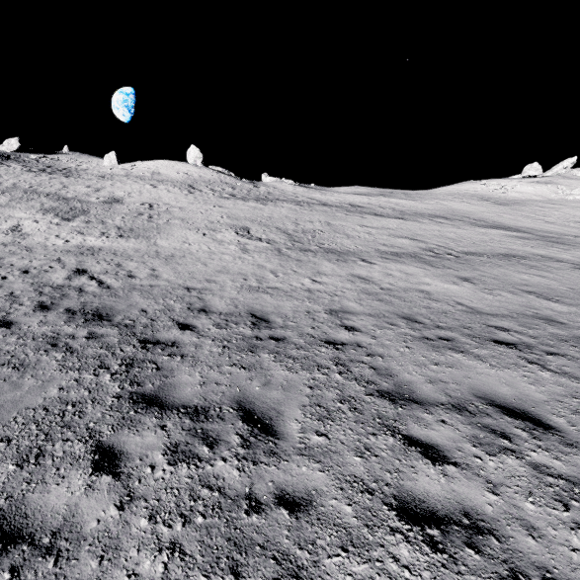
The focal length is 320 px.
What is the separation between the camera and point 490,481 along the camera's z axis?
380 cm

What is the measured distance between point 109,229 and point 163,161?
121ft

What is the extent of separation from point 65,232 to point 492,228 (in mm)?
31454

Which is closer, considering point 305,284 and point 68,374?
point 68,374

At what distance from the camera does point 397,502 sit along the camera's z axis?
3.48 metres

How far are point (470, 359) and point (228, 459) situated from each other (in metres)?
5.45

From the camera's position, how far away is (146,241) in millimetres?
17010

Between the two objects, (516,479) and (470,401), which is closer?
(516,479)

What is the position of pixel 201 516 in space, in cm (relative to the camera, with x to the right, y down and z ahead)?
(-91, 232, 323)

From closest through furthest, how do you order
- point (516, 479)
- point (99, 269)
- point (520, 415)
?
point (516, 479), point (520, 415), point (99, 269)

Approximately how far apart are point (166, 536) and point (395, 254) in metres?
16.3

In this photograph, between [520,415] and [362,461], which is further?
[520,415]

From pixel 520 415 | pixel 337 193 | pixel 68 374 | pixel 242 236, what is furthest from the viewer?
pixel 337 193

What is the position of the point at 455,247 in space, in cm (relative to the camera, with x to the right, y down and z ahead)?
(1013, -260, 1939)

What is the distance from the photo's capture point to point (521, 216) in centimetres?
3737

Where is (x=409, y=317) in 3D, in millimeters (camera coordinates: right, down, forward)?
(3399, 786, 9030)

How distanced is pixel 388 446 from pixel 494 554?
1460mm

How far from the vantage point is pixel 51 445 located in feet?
13.2

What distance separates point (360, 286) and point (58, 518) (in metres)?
10.4

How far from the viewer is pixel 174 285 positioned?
36.5 feet

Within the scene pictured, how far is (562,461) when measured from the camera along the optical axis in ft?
13.6

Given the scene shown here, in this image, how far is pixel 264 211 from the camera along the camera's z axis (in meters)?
26.5

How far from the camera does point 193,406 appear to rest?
489 cm
